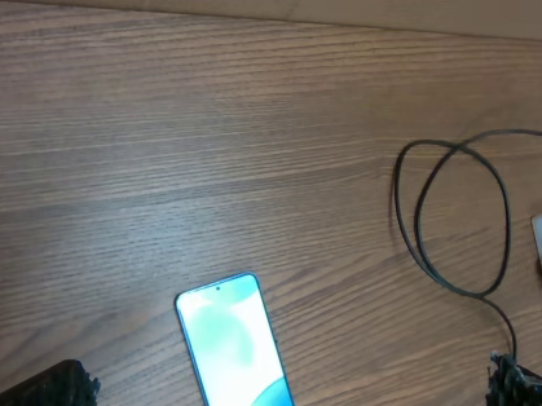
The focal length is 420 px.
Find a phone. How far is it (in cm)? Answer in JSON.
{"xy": [221, 310], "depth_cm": 36.8}
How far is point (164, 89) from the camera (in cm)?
37.6
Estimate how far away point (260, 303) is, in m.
0.384
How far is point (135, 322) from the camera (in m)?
0.344
